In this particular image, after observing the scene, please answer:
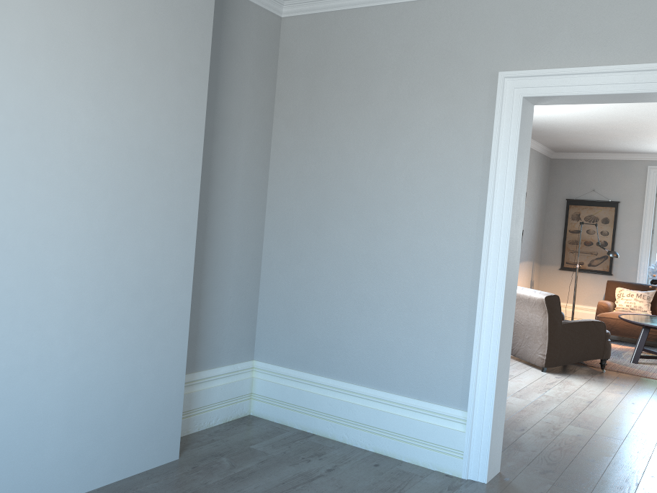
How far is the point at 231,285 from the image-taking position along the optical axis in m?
4.06

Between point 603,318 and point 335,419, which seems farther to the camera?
point 603,318

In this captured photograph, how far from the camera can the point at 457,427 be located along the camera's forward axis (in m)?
3.51

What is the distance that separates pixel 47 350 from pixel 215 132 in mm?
1653

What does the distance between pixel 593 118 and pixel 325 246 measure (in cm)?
459

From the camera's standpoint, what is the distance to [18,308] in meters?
2.57

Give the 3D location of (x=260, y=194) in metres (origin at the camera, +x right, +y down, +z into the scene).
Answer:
(-0.45, -0.35, 4.22)

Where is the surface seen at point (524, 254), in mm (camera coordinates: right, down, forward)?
(2935, 113, 9535)

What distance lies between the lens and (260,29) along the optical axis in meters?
4.07

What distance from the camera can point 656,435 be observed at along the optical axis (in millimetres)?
4572

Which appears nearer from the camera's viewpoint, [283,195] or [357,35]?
[357,35]

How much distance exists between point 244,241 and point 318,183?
61 cm

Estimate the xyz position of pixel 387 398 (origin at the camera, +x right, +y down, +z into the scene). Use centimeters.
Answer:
(34, 89, 375)

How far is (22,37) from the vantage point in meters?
2.48

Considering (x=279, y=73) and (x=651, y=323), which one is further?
(x=651, y=323)

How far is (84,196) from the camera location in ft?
9.13

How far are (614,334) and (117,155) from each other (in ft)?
24.8

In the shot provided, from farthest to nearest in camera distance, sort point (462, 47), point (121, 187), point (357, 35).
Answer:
1. point (357, 35)
2. point (462, 47)
3. point (121, 187)

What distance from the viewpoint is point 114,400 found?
3025mm

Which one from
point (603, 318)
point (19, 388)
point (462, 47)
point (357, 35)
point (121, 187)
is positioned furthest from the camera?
point (603, 318)

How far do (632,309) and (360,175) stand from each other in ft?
21.3

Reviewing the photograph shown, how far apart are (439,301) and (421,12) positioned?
1.67m

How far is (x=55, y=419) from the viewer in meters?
2.77
